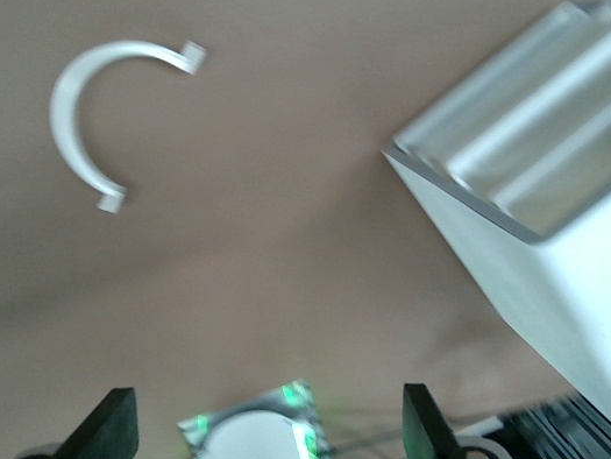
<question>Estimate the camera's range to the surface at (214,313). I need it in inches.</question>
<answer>23.0 in</answer>
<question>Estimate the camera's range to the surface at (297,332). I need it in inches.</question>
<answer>24.7 in</answer>
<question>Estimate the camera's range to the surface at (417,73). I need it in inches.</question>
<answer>20.5 in</answer>
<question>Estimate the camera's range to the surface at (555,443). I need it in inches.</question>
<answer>33.8 in</answer>
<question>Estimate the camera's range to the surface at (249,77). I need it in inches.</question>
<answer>18.8 in</answer>
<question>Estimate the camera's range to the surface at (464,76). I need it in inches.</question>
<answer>21.0 in</answer>
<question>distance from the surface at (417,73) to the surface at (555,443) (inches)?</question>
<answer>29.9 in</answer>
